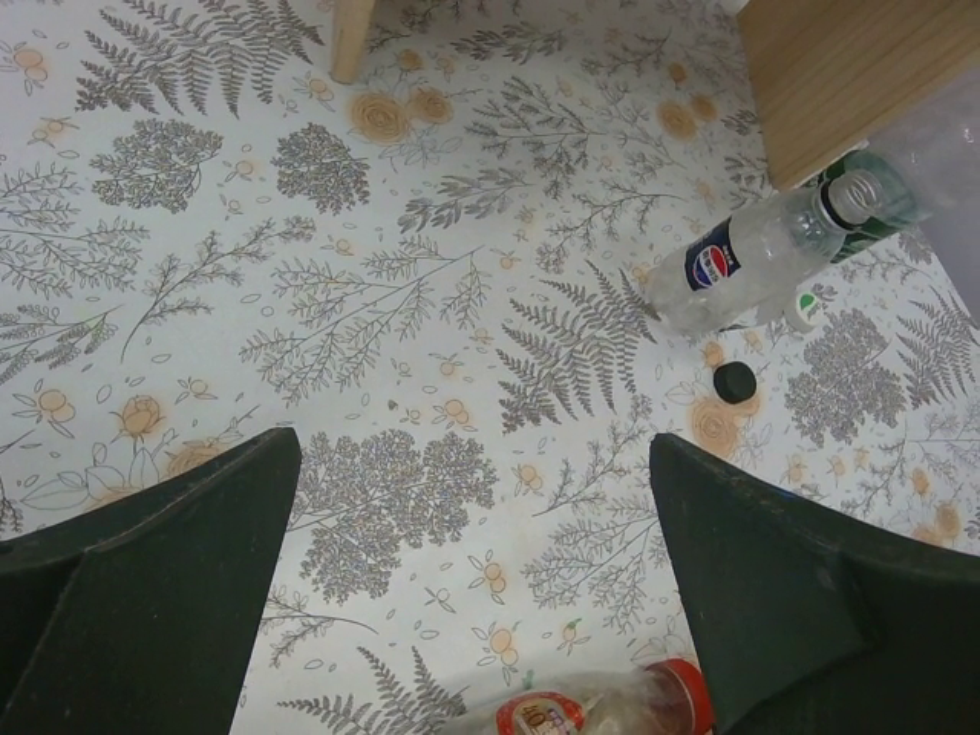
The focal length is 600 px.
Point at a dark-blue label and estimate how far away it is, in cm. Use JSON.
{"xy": [709, 261], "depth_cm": 37.3}
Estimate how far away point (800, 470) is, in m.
0.44
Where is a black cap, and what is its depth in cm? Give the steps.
Location: (737, 383)
Edges: (735, 362), (735, 403)
Size in the image = 403 - 362 = 41 px
Actual size ≈ 3.0 cm
Distance = focal length × actual size / size in the image = 600 × 3.0 / 41 = 43.9 cm
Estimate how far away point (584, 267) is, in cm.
42.4
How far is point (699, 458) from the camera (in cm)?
12.0
